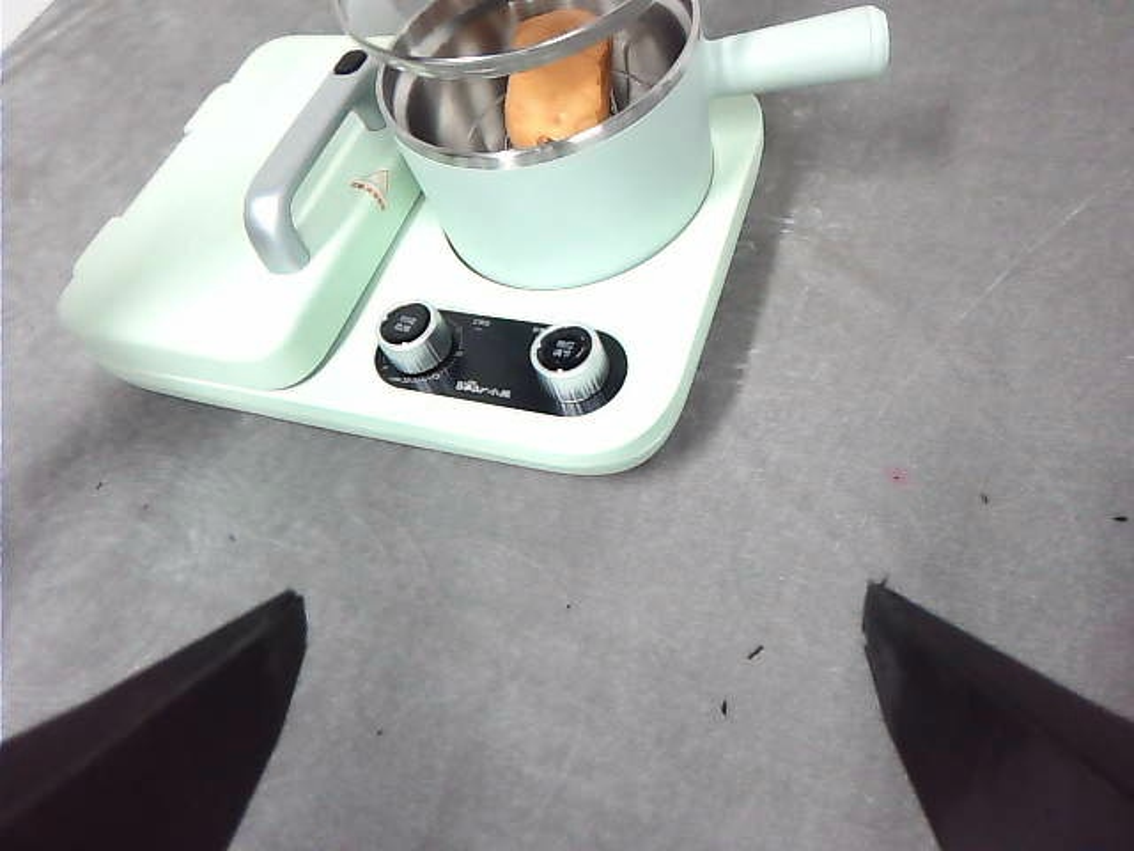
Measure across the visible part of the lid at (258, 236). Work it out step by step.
Actual size ≈ 18.3 cm
Edges: (148, 373), (360, 111)
Size in pixels = √((360 − 148)² + (373 − 111)²) = 337 px
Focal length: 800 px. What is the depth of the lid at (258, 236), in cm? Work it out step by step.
Depth = focal length × actual size ÷ size in pixels = 800 × 18.3 ÷ 337 = 43.4 cm
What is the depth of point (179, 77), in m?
0.721
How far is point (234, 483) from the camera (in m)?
0.457
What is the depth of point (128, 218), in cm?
47.3
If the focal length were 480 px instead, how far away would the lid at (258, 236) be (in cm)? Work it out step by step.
Depth = focal length × actual size ÷ size in pixels = 480 × 18.3 ÷ 337 = 26.1 cm
